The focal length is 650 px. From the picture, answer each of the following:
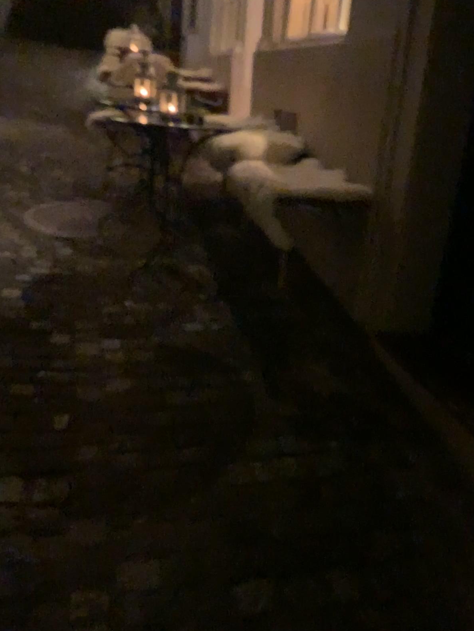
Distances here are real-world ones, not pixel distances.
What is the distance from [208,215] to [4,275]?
4.95 ft

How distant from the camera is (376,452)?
2.00 m

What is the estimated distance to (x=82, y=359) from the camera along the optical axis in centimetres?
246

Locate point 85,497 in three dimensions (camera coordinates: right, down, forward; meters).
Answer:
(-0.42, 0.50, 1.77)

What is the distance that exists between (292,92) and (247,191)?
127 cm

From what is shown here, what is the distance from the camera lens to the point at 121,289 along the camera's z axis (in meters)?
3.06

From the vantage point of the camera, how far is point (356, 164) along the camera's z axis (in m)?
2.81

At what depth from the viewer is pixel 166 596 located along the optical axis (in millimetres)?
1489

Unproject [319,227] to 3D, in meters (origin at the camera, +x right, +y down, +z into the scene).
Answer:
(0.41, -0.44, 3.22)

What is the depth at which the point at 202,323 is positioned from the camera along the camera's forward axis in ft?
9.10

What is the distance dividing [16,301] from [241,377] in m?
1.13

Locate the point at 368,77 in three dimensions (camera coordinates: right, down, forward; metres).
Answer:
(0.53, -0.96, 2.65)

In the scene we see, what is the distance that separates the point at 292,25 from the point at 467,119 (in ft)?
8.29

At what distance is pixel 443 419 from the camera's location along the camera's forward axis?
6.74 feet

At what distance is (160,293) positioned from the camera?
3.05m

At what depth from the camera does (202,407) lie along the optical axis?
2.20 m

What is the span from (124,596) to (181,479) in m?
0.43

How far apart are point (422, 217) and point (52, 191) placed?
9.03ft
